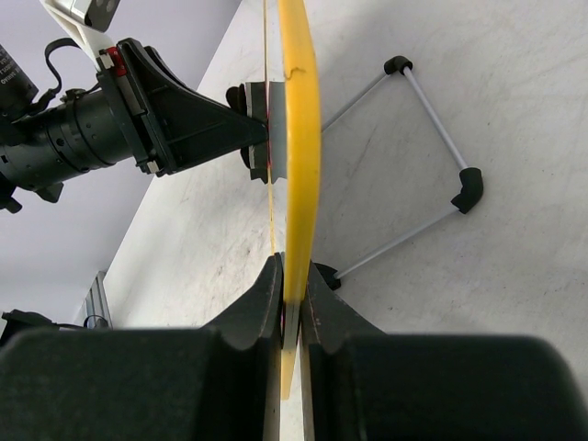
- closest to lens, the surface at (189, 21) or the surface at (249, 255): surface at (249, 255)
- distance camera to the surface at (538, 327) (inches): 5.9
- farther item, the surface at (505, 206) vs the surface at (318, 418): surface at (505, 206)
- the surface at (292, 185)-the surface at (380, 97) closer to camera: surface at (292, 185)
- the surface at (292, 185) to the surface at (538, 327) straight line (inches): 5.6
- Euclidean the surface at (380, 97)–the surface at (189, 21) (inches): 26.4
